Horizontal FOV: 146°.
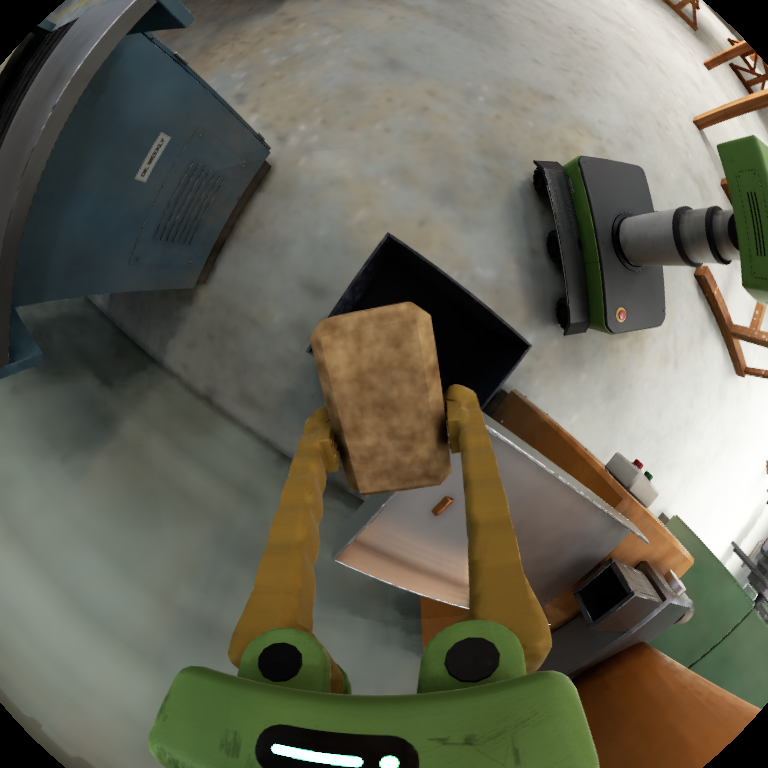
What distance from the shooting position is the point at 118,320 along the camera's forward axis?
103.0cm

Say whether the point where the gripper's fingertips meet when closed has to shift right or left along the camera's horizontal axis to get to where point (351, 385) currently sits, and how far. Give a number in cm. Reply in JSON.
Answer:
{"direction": "left", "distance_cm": 1.9}

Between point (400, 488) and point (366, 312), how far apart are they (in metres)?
0.089

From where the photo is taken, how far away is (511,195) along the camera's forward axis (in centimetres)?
85.5

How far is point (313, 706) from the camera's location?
0.83 inches

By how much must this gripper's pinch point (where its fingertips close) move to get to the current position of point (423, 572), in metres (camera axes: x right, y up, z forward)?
(0.053, -0.253, 0.201)

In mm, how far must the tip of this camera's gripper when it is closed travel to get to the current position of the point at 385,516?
225

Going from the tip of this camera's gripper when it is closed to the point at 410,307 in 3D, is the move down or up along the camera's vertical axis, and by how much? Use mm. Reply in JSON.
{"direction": "up", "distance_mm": 53}

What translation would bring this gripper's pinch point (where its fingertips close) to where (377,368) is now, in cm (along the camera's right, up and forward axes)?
(-0.7, 2.6, -4.1)

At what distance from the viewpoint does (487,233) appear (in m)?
0.904

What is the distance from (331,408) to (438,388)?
5.1 centimetres

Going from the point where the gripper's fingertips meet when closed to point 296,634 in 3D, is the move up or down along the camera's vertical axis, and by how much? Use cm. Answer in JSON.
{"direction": "down", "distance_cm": 3.1}

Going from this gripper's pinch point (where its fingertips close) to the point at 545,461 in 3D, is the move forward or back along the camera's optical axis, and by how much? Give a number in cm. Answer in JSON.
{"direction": "forward", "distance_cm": 11.9}

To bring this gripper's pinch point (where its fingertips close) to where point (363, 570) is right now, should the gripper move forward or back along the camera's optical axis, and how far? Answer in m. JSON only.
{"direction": "forward", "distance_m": 0.151}

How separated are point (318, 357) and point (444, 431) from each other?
0.070 m

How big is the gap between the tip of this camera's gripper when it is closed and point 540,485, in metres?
0.269

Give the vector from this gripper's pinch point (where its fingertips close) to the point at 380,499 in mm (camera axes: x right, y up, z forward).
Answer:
(-8, -102, 128)

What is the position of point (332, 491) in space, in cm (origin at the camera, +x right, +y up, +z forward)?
(-21.0, -43.8, 116.1)

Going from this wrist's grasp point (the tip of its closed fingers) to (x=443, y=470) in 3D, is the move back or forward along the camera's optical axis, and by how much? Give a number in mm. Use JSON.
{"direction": "back", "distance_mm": 25}

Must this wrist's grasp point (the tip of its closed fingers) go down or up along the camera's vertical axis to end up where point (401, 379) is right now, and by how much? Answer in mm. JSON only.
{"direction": "up", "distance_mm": 21}
